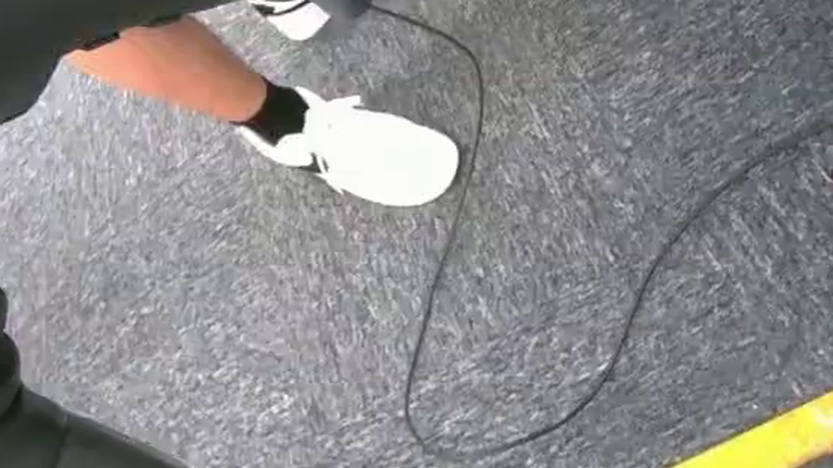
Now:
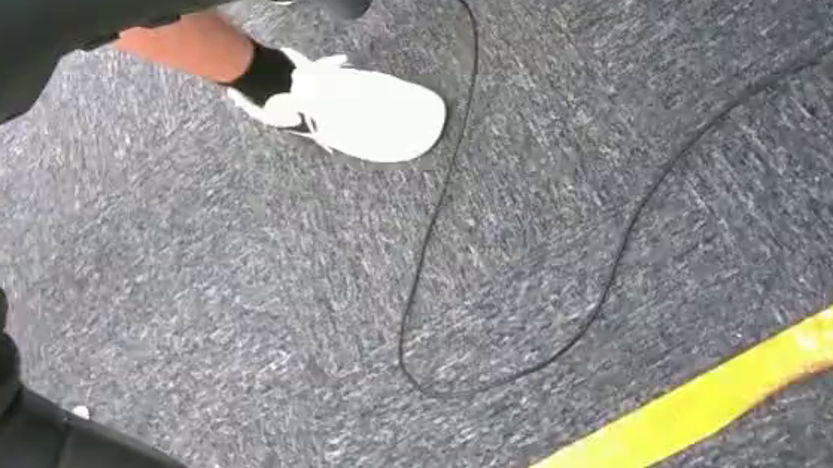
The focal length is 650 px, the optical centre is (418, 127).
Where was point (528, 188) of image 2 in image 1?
[539, 240]
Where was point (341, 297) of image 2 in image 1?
[347, 342]
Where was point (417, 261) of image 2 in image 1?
[425, 309]
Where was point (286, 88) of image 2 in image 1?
[299, 128]
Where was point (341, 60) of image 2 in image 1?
[355, 100]
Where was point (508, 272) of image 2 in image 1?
[517, 326]
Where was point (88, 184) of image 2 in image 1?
[98, 211]
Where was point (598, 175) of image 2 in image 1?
[611, 230]
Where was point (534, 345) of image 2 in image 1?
[542, 404]
